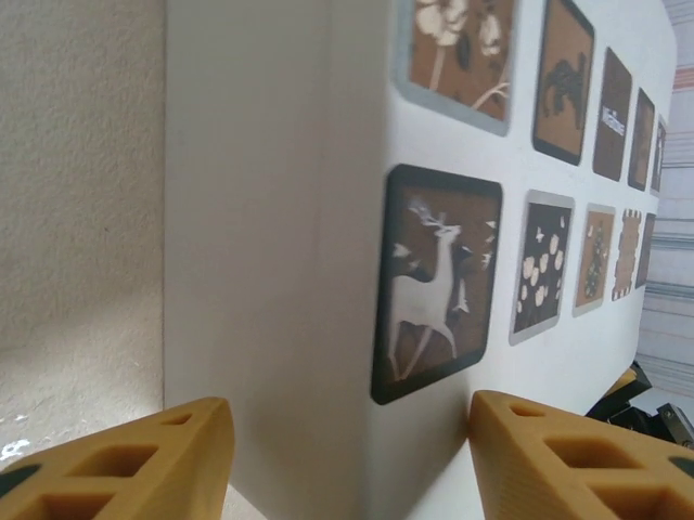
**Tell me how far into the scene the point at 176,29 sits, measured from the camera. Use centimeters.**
about 11 centimeters

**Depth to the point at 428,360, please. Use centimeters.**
about 8 centimeters

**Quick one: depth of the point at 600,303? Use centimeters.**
about 17 centimeters

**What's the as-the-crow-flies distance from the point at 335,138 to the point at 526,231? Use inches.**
about 2 inches

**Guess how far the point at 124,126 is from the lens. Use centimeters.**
about 11 centimeters

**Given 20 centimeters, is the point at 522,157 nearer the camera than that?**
yep

